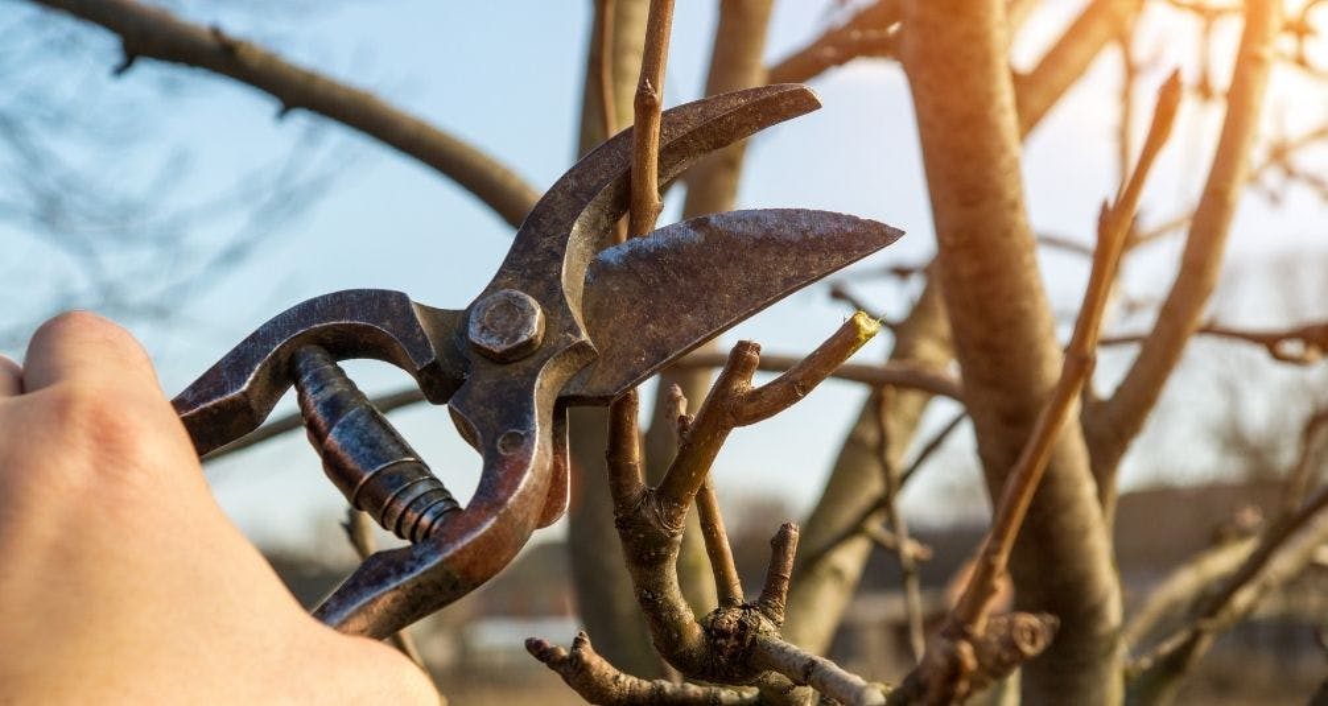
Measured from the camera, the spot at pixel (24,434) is 0.316 meters away.
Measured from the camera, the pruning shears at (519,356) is 0.390 meters away.
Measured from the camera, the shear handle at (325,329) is 0.393 meters away.
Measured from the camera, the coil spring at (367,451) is 0.364 meters away.
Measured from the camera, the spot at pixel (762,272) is 0.386 meters away.
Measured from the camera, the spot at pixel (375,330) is 0.395 meters away.
